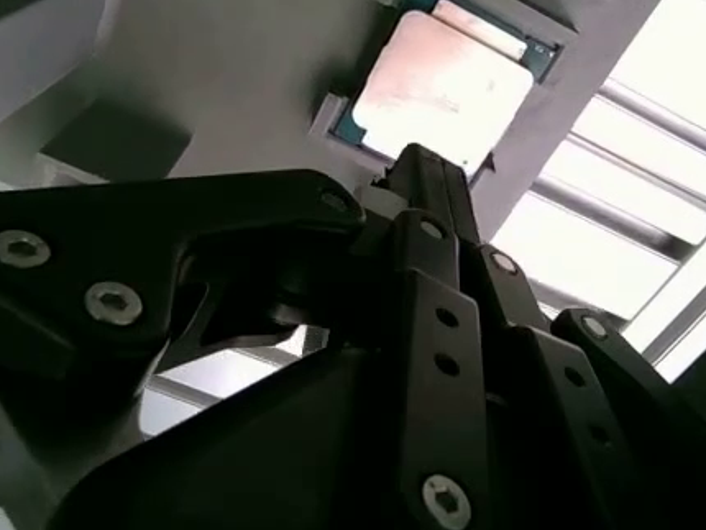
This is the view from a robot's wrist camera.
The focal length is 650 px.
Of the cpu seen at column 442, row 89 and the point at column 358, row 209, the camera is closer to the point at column 358, row 209.
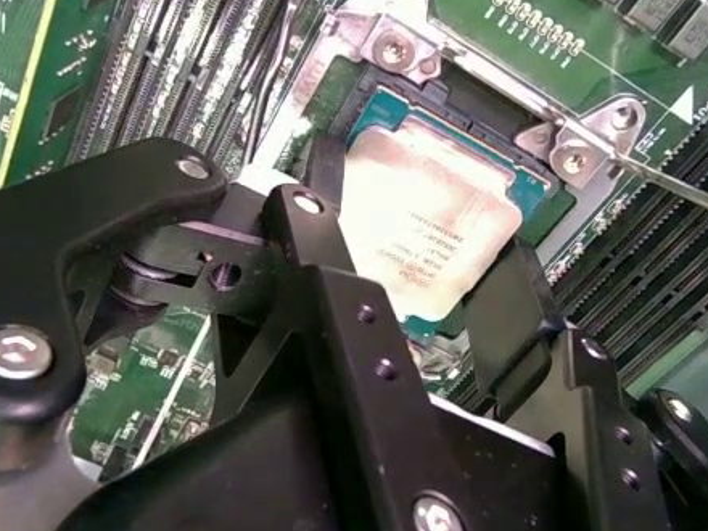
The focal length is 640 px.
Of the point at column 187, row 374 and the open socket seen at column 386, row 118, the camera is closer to the open socket seen at column 386, row 118.
